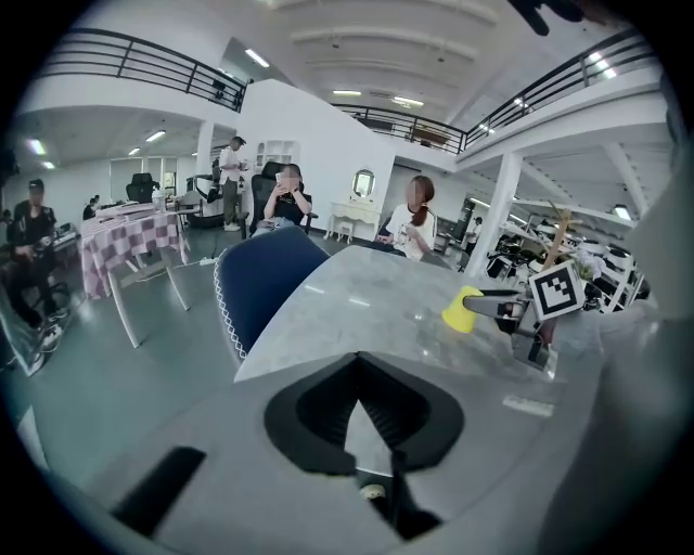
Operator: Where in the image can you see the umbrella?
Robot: I can't find the umbrella in this picture.
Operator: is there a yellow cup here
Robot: Yes
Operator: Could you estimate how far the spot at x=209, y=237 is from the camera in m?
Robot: Approximately 2.299 m
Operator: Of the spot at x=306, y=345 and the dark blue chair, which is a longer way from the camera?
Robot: The dark blue chair
